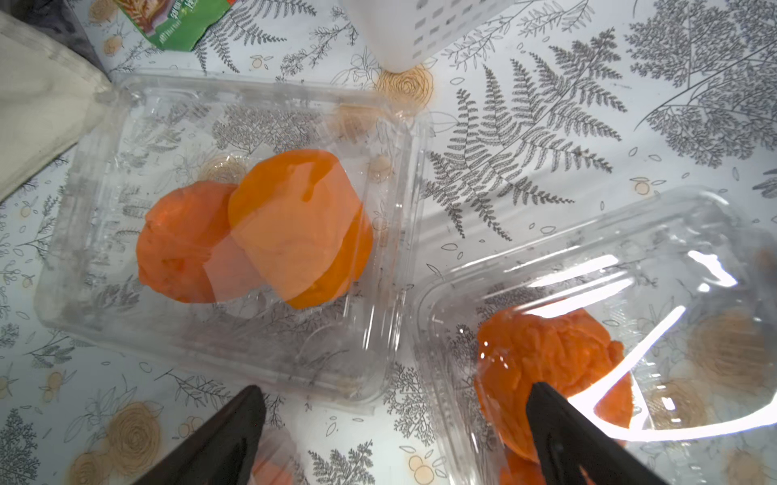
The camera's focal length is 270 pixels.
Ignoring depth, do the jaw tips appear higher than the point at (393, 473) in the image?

Yes.

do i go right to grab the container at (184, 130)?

No.

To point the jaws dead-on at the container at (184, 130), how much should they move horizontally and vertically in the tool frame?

6.3 inches to the left, 2.5 inches up.

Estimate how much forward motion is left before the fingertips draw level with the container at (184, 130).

Roughly 6.3 inches.

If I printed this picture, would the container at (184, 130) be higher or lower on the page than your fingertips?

Higher.

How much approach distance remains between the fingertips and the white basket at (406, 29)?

Roughly 4.2 inches.

